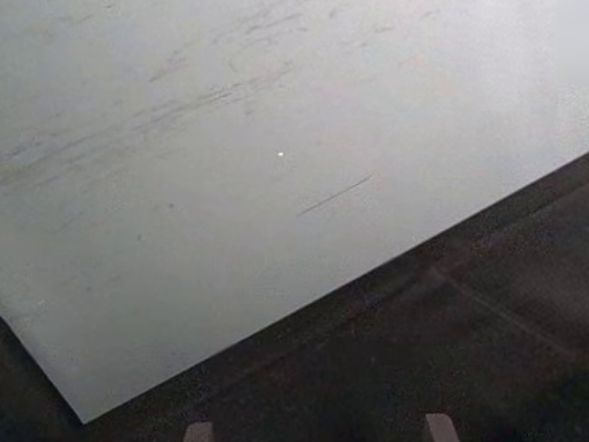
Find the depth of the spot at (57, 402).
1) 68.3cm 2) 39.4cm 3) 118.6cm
1
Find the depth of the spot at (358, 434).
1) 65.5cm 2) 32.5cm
2
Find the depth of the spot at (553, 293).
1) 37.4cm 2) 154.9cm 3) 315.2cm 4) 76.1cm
1
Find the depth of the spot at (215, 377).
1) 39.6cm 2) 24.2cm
1
